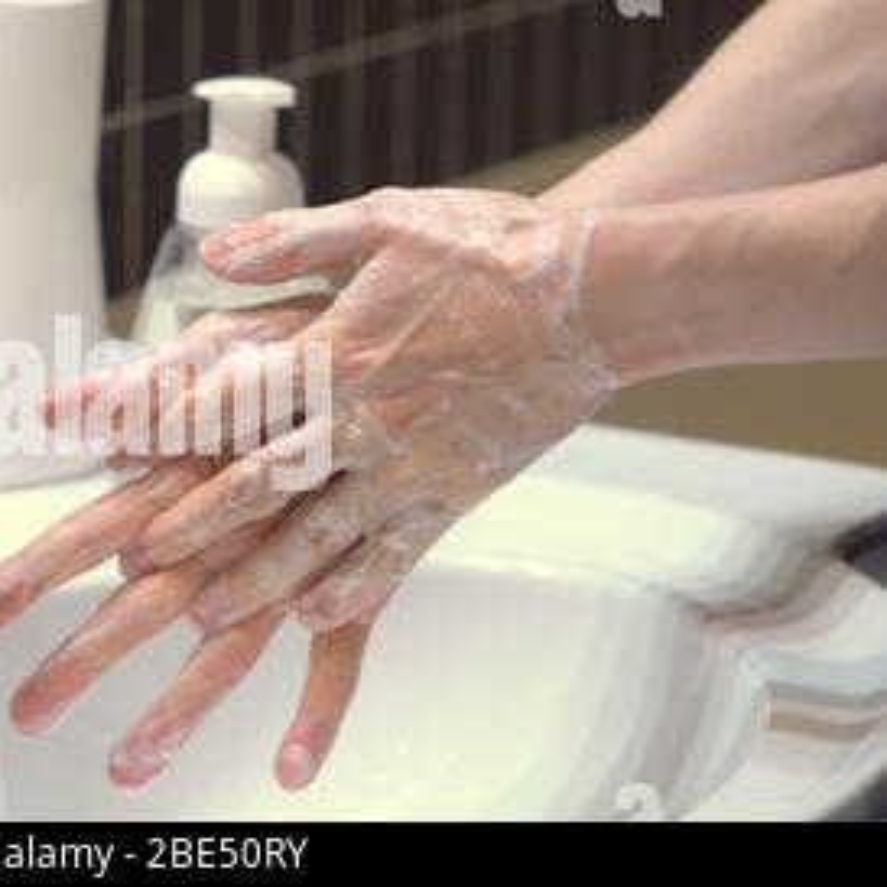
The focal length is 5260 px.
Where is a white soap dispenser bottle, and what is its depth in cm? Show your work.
Position in the image: (222, 203)
Endpoints: (160, 342), (271, 79)
Apparent size = √((271 - 160)² + (342 - 79)²) = 285 px
Physical size ≈ 11.2 cm
Depth = focal length · physical size / apparent size = 5260 · 11.2 / 285 = 206.7 cm
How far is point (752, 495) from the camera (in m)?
2.085
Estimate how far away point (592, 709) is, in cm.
199.8
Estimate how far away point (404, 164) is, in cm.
221.8
